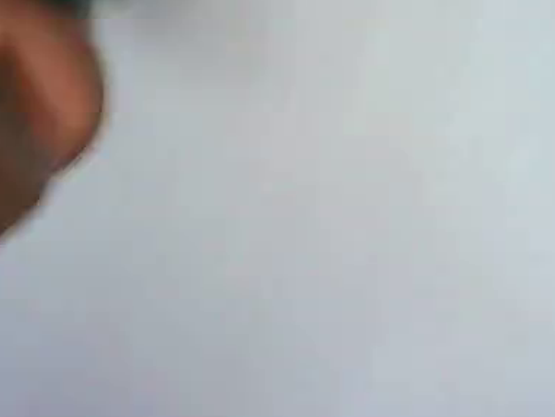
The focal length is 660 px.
<question>Camera-to-point at (514, 411) range, in millimeters? Tell me briefly.</question>
<answer>229mm or so.</answer>
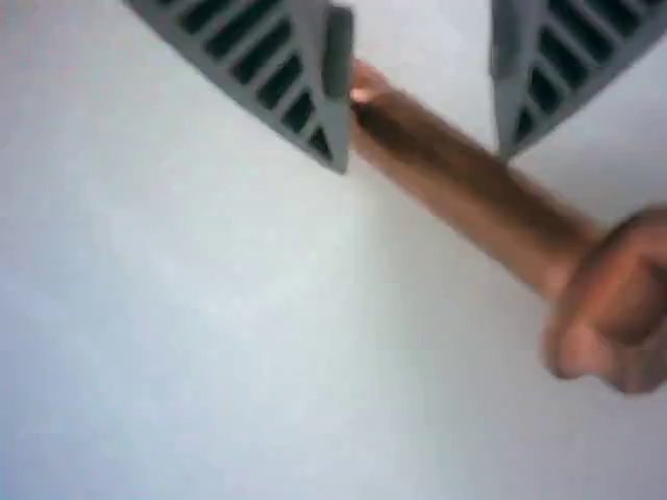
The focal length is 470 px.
<question>Camera-to-point at (64, 244) range, in millimeters? Tell me briefly.</question>
<answer>117mm or so.</answer>
